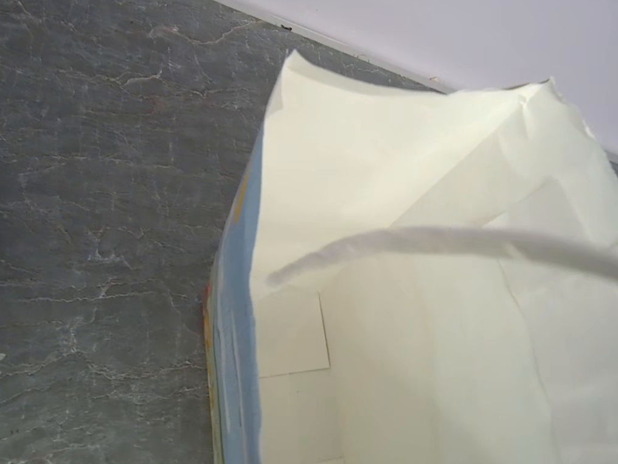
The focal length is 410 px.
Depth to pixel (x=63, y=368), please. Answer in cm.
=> About 30.2 centimeters
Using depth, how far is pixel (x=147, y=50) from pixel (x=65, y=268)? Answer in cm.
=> About 23.5 centimeters
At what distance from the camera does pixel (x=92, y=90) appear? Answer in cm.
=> About 40.4 centimeters
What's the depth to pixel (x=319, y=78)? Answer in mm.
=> About 142 millimeters
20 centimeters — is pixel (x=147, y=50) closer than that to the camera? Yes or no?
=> No
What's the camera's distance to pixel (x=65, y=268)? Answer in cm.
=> About 33.1 centimeters
